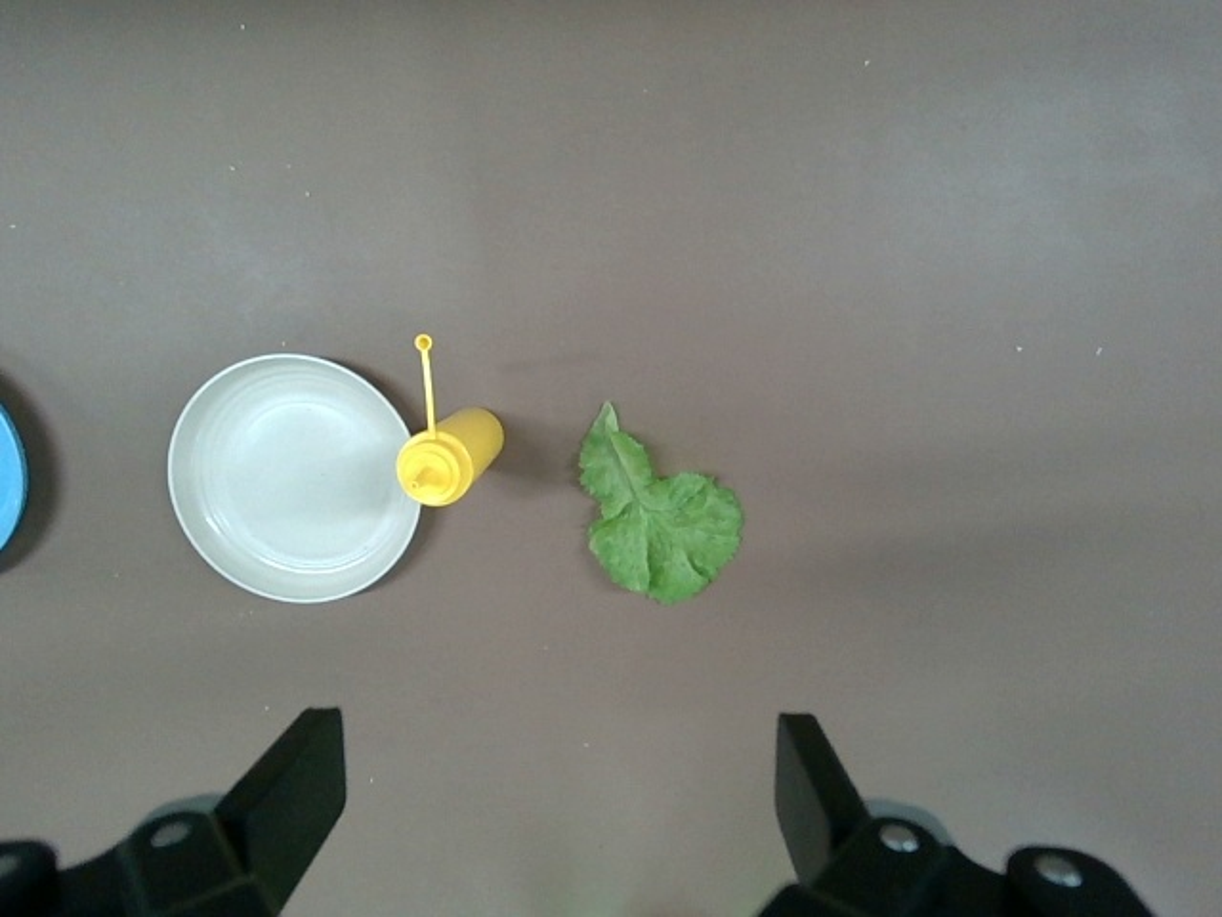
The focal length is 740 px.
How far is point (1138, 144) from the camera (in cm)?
55.0
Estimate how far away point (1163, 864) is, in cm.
66.4
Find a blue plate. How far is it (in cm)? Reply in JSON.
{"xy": [14, 478], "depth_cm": 57.6}
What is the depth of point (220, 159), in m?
0.550
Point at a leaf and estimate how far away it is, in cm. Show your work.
Pixel: (663, 535)
Endpoints: (581, 470), (719, 569)
Span in the image = √((719 − 581)² + (569 − 470)²) = 170 px
Physical span ≈ 14.0 cm
Depth = focal length × physical span ÷ span in the image = 740 × 14.0 ÷ 170 = 60.9 cm
